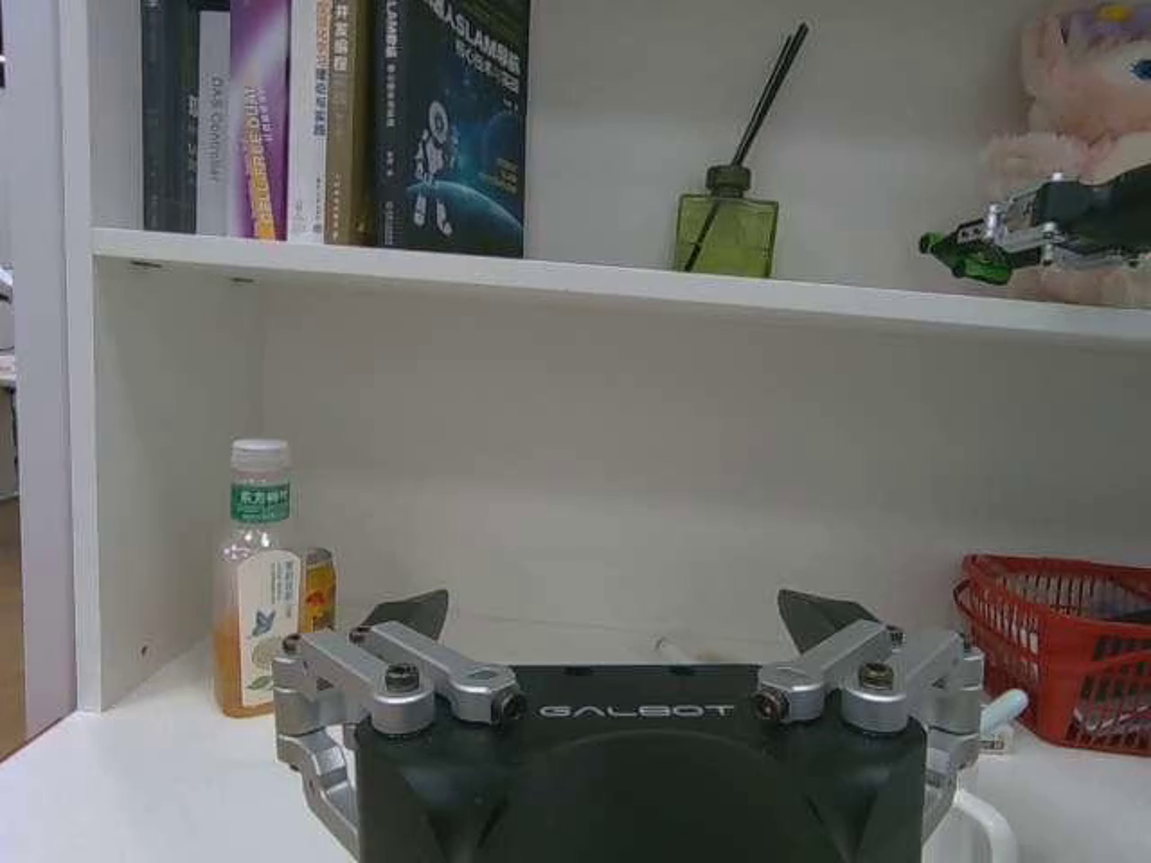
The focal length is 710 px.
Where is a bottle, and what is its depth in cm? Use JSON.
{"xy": [258, 570], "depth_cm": 50.5}
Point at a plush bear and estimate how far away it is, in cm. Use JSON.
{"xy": [1088, 49], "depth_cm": 57.6}
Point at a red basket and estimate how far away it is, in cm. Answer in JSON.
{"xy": [1052, 633], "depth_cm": 55.4}
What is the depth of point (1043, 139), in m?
0.560
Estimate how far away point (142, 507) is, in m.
0.537
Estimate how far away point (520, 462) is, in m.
0.714
